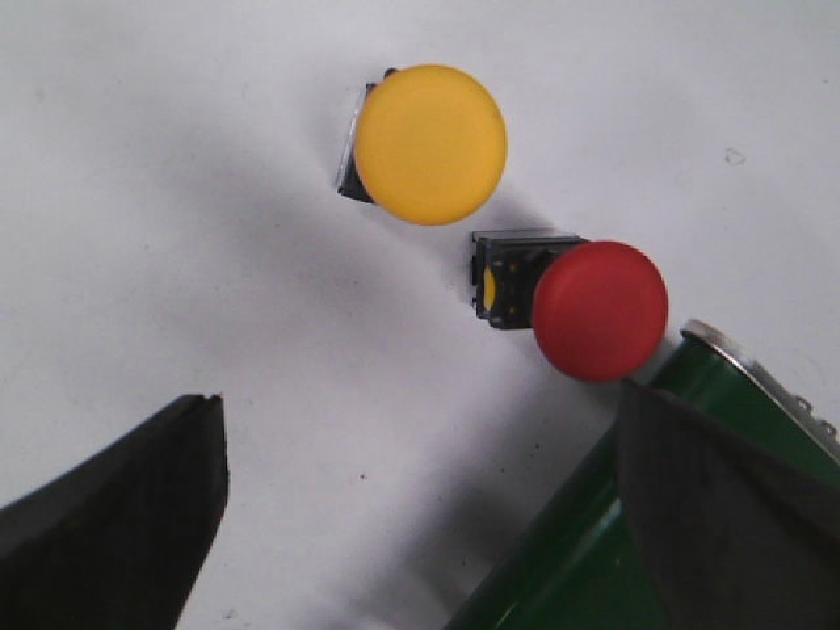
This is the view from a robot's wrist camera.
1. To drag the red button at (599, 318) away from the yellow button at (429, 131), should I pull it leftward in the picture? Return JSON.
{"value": "no"}
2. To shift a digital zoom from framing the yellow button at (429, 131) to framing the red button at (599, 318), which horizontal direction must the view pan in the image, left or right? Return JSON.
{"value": "right"}
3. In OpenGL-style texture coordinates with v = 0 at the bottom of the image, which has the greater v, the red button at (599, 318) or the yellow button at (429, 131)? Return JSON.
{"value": "the yellow button"}
